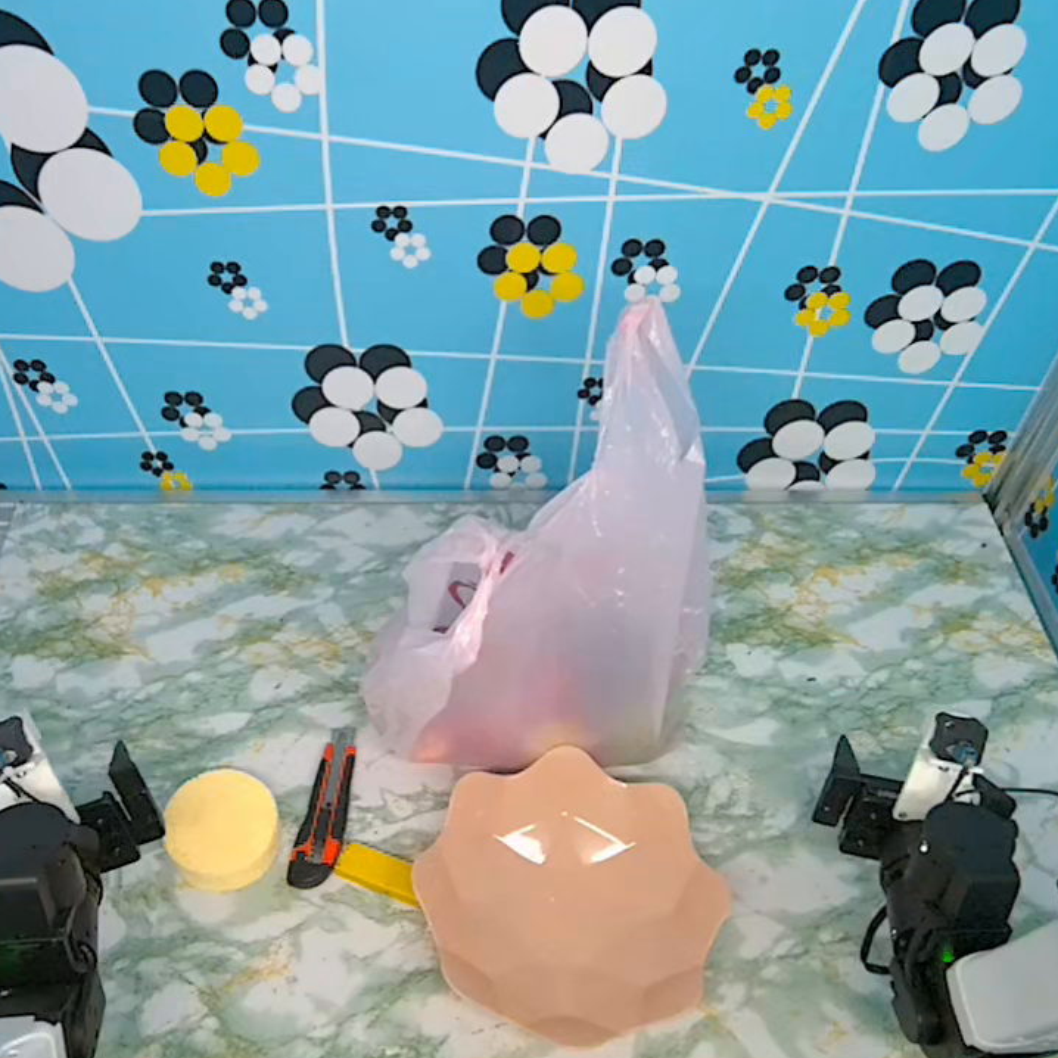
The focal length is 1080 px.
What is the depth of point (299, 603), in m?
1.14
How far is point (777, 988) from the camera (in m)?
0.89
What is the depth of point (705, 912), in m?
0.89
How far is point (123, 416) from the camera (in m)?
1.19
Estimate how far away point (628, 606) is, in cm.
89.7
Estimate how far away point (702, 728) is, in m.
1.04
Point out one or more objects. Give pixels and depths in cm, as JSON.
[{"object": "pink plastic bag", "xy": [568, 628], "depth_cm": 90.1}, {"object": "pink scalloped fruit plate", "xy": [565, 898], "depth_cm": 92.7}, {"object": "yellow flat piece", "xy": [369, 868], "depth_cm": 93.8}]
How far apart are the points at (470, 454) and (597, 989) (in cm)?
61.2
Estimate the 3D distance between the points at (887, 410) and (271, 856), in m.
0.80
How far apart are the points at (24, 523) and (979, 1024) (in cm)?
101.8
